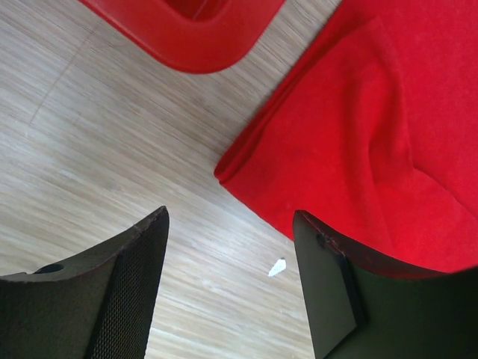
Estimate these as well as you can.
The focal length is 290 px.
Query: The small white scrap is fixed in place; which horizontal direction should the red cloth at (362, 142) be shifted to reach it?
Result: left
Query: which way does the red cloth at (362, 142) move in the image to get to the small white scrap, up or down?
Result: down
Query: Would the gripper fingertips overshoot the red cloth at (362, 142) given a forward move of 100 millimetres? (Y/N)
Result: Y
